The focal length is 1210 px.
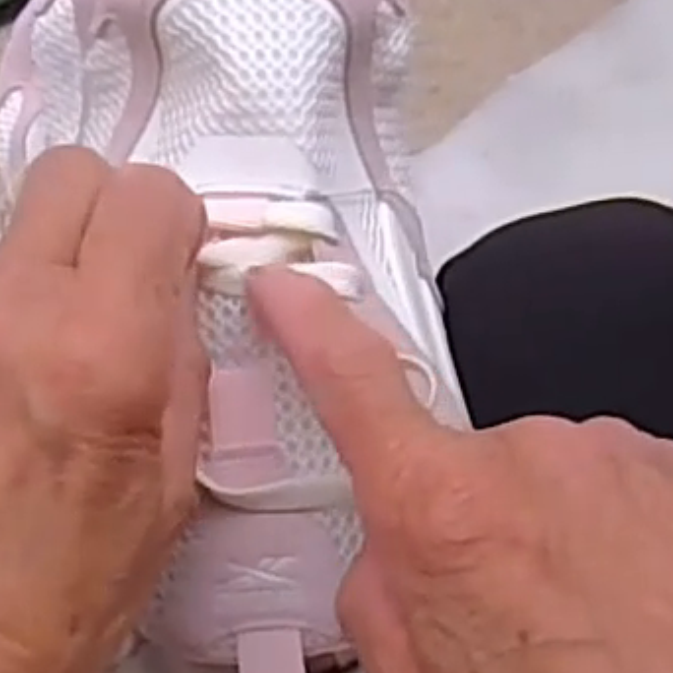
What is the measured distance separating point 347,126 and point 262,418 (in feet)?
0.268

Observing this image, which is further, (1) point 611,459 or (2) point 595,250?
(2) point 595,250

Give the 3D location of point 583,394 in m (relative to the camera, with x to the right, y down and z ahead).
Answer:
(0.069, 0.016, 0.338)

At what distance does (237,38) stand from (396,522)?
0.427 ft

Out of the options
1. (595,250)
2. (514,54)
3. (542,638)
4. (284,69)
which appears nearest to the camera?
(542,638)

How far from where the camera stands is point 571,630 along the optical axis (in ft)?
0.697

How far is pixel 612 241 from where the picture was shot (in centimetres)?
34.8

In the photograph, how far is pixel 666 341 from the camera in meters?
0.338

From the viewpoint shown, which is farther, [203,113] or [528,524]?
[203,113]

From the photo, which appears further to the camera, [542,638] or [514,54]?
[514,54]

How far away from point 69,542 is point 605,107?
0.640 metres

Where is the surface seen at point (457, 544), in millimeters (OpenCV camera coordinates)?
(22, 37, 219)

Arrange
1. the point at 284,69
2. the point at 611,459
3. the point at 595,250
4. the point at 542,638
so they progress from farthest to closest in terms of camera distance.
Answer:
the point at 595,250
the point at 284,69
the point at 611,459
the point at 542,638

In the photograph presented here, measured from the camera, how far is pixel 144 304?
0.756 feet

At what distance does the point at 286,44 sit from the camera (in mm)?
292

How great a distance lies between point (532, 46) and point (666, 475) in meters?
0.601

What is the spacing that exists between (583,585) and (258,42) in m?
0.152

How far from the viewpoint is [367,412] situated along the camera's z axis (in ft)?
0.786

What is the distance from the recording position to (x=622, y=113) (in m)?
0.788

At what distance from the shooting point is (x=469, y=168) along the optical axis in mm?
775

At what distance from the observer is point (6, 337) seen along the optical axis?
22.0cm

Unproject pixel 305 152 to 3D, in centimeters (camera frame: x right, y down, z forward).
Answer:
(-0.7, -4.5, 29.2)
